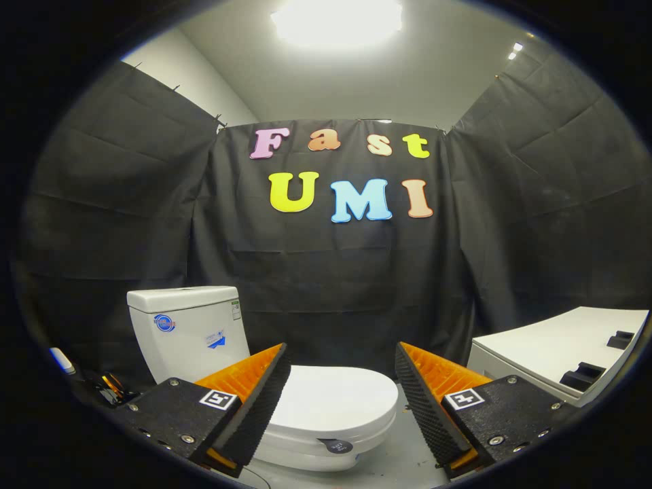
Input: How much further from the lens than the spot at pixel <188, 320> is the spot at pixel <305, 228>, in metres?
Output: My estimate is 0.84 meters.
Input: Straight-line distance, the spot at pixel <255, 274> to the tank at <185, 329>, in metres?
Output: 0.80 meters or so.
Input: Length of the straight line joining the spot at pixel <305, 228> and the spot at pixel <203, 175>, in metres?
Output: approx 0.94 meters
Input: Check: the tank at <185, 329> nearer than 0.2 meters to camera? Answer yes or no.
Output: No
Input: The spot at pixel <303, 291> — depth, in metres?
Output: It's about 1.19 meters away.
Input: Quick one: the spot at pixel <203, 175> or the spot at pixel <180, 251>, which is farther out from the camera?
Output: the spot at pixel <203, 175>
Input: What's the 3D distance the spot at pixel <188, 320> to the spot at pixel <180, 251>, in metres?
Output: Just about 0.93 meters.
